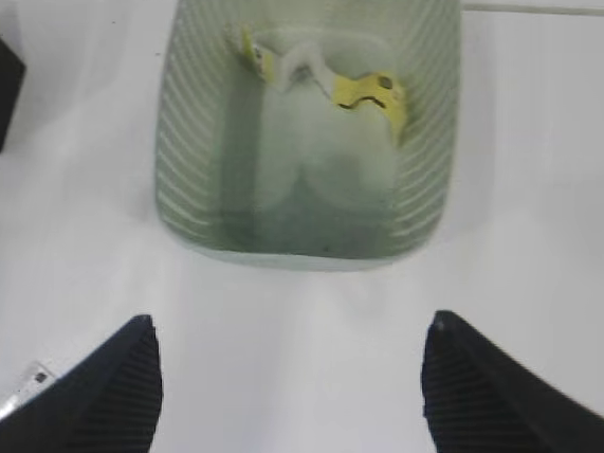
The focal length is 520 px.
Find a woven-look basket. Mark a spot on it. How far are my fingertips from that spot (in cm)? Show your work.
Where the fingertips would meet: at (288, 328), depth ≈ 12.1 cm
Woven-look basket: at (289, 180), depth ≈ 35.1 cm
Forward = object depth − fingertip depth = 35.1 − 12.1 = 23.0 cm
Right of the fingertips ≈ -0.1 cm
Down from the fingertips ≈ -5.2 cm
Distance = √(forward² + right² + down²) = √(23.0² + (-0.1)² + (-5.2)²) = 23.6 cm
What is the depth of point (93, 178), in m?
0.36
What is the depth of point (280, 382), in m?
0.32
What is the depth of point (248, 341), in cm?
32.9
